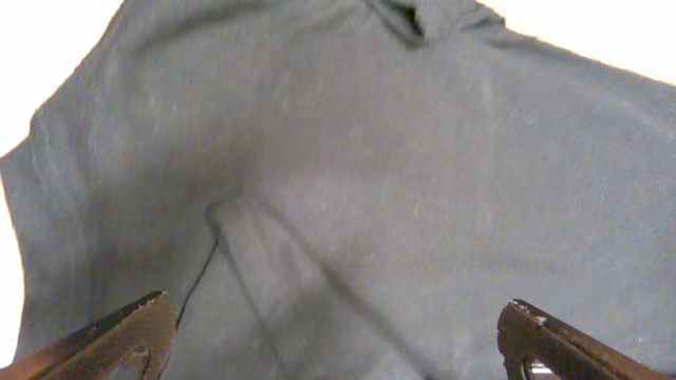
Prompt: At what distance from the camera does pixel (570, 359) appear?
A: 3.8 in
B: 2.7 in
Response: B: 2.7 in

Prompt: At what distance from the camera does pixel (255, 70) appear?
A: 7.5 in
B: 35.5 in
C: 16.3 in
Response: A: 7.5 in

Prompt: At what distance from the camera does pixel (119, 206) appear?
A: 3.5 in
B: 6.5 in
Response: B: 6.5 in

